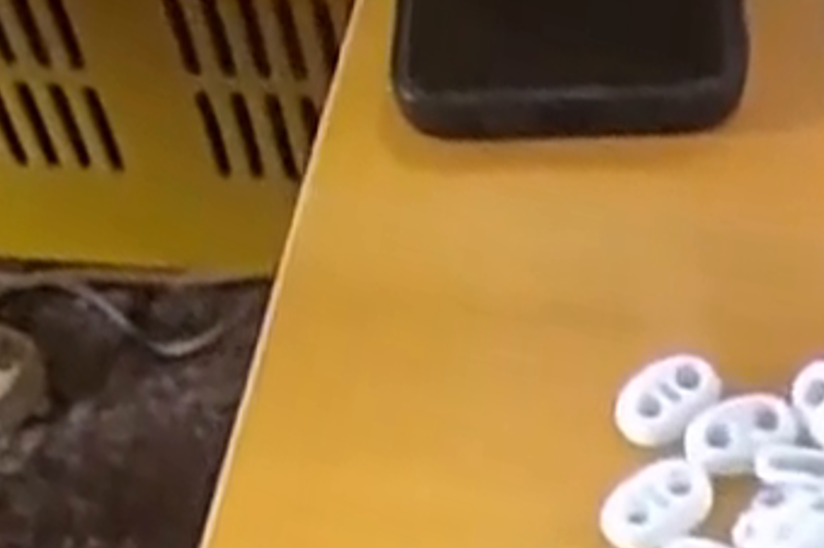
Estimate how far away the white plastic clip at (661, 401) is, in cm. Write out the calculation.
Opposite edges: (625, 439), (706, 360)
Real span ≈ 2.2 cm
Span in pixels = √((706 − 625)² + (439 − 360)²) = 113 px
Focal length ≈ 1820 px
Depth = focal length × real span ÷ span in pixels = 1820 × 2.2 ÷ 113 = 35.4 cm
